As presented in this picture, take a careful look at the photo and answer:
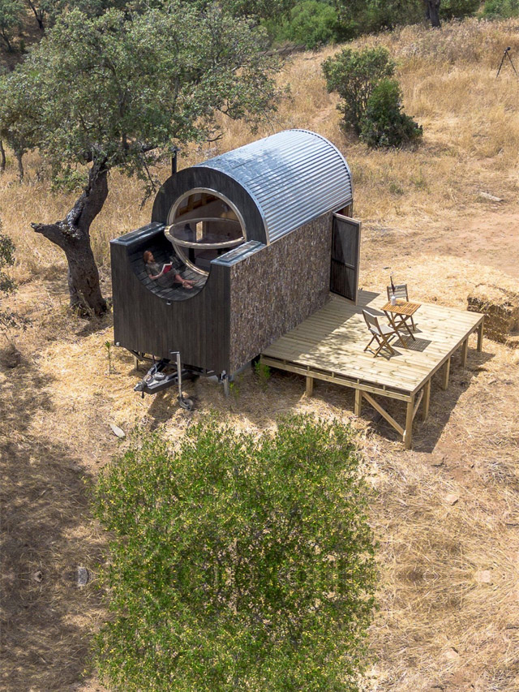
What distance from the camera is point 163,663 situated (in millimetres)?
7430

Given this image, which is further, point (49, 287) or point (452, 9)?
point (452, 9)

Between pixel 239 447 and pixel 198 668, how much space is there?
2363mm

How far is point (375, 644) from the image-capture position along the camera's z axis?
10.1 m

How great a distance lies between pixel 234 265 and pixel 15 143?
13.6 m

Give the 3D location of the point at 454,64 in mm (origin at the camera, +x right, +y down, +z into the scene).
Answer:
(8375, -12084, 33719)

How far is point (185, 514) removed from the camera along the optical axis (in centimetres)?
782

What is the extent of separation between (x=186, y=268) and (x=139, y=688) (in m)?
9.46

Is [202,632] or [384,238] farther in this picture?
[384,238]

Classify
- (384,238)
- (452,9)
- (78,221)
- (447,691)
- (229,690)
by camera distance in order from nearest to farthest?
(229,690) < (447,691) < (78,221) < (384,238) < (452,9)

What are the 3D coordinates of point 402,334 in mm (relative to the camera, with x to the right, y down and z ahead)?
(2850, -226, 15633)

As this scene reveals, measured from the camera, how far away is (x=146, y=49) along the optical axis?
1513 centimetres

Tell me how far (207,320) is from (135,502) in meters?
6.15

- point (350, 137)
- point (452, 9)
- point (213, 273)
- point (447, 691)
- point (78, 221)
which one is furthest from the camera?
point (452, 9)

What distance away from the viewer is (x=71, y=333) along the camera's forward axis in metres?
17.4

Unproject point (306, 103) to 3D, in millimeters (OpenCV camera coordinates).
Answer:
(1932, -10045, 32531)

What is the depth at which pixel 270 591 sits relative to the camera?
26.1 ft

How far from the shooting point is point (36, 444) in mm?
13859

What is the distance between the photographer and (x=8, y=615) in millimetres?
10797

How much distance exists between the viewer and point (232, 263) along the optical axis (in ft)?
44.4

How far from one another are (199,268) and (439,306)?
17.6 feet

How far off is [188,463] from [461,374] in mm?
9028

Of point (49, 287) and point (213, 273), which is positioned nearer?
point (213, 273)
